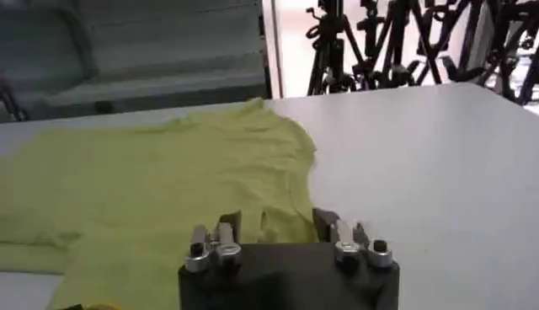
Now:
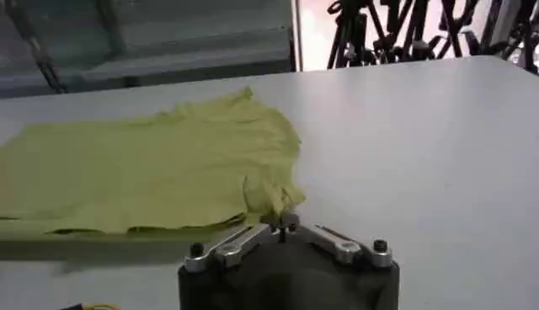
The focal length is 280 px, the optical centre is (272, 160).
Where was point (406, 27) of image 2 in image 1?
[384, 52]
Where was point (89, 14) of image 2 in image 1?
[59, 38]
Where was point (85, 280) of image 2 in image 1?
out of view
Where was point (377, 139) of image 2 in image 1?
[347, 182]
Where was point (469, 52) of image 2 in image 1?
[447, 77]
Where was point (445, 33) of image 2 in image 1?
[423, 58]
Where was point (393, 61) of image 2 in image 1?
[374, 85]
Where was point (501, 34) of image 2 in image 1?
[477, 60]
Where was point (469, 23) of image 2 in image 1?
[446, 48]
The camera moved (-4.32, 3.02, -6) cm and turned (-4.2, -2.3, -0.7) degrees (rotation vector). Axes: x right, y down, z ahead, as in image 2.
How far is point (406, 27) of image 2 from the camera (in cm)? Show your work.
In image 1: (384, 52)
Lens distortion: small
Corrected for the turn = (384, 52) rotated by (4.2, 2.3, 0.7) degrees = (403, 27)
Parallax in x = 403 - 406 = -3 px, too small to triangulate
Estimated depth ~ 112.2 cm
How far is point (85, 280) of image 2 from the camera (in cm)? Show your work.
In image 1: out of view, so can't triangulate
Estimated depth ~ 23.8 cm
